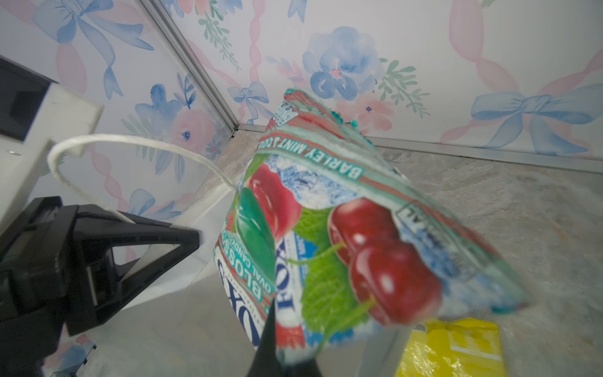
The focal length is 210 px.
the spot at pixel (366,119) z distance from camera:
47.3cm.
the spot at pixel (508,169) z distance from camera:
35.1cm.
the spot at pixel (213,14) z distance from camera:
44.4cm.
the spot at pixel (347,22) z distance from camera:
34.5cm.
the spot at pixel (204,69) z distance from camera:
59.1cm.
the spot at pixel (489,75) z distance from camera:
31.4cm.
